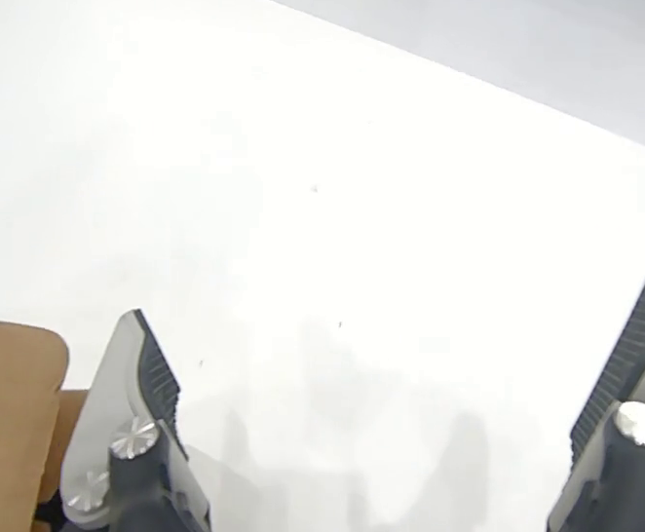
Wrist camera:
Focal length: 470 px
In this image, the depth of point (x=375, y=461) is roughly 225 mm.
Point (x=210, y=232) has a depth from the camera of 307 mm.
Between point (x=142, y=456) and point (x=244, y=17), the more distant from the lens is point (x=244, y=17).
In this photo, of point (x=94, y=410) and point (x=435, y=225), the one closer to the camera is point (x=94, y=410).
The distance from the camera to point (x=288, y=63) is 412 mm.
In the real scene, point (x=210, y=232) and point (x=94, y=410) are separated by 221 mm, point to point.
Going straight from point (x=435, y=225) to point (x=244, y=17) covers 296 mm.
